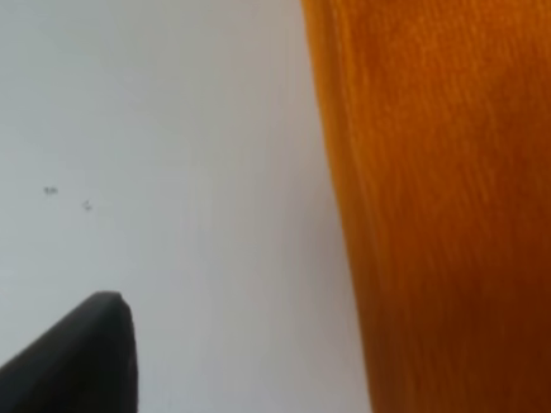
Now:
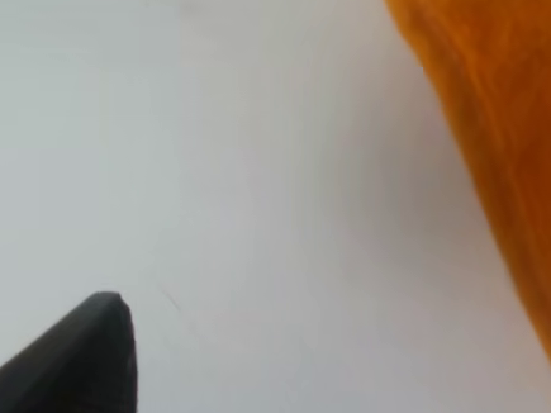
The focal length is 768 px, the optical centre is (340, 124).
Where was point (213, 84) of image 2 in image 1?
[106, 277]
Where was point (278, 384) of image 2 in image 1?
out of view
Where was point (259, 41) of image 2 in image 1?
[155, 236]
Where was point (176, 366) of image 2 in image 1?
out of view
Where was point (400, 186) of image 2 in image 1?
[292, 391]
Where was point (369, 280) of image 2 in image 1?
out of view
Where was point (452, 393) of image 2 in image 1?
out of view
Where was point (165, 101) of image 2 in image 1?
[55, 293]
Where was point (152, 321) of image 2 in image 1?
out of view
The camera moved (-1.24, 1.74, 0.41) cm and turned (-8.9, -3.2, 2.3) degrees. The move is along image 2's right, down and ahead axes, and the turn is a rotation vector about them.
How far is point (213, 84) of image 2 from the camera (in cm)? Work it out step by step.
In image 1: (106, 277)
Lens distortion: small
Corrected for the turn = (106, 277) rotated by (8.9, 3.2, -2.3) degrees = (160, 162)
Shift in y = 162 − 84 = 78 px
Pixels from centre = 162 − 124 = 38 px
Depth = (focal length × move down − pixels from centre × move ahead) / shift = (768 × 1.74 − 38 × 0.41) / 78 = (1336.32 − 15.58) / 78 = 1320.74 / 78 = 16.9 cm
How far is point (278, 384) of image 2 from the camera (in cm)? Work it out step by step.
In image 1: out of view, so can't triangulate
Estimated depth ≈ 18.6 cm
